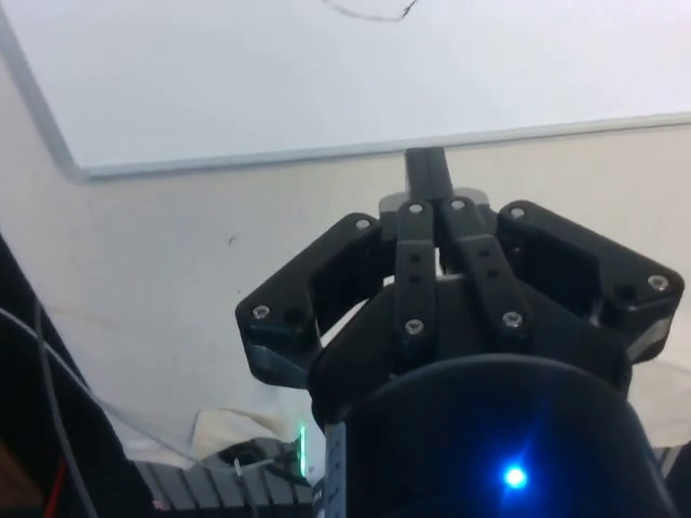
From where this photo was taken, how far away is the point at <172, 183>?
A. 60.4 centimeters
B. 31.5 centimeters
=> A
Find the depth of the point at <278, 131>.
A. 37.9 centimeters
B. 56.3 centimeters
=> B
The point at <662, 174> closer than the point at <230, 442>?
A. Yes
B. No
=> A
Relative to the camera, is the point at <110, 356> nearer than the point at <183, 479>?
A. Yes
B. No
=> A
